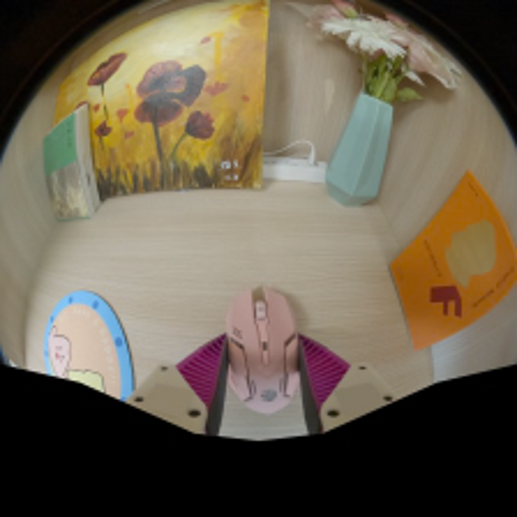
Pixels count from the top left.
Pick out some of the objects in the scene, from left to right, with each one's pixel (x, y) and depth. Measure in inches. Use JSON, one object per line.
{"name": "round blue coaster", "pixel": [98, 315], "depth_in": 7.4}
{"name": "white power strip", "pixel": [273, 167], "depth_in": 13.2}
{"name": "teal vase", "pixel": [354, 174], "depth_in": 10.1}

